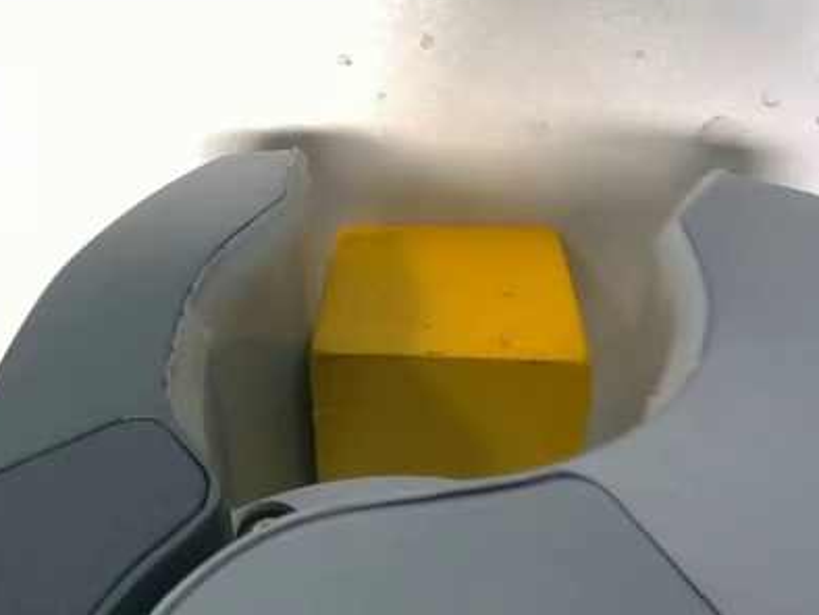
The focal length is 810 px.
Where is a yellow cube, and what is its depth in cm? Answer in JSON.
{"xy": [450, 337], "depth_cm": 12.0}
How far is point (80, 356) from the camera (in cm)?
8.3
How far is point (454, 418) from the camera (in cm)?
12.0
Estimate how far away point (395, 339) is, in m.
0.12
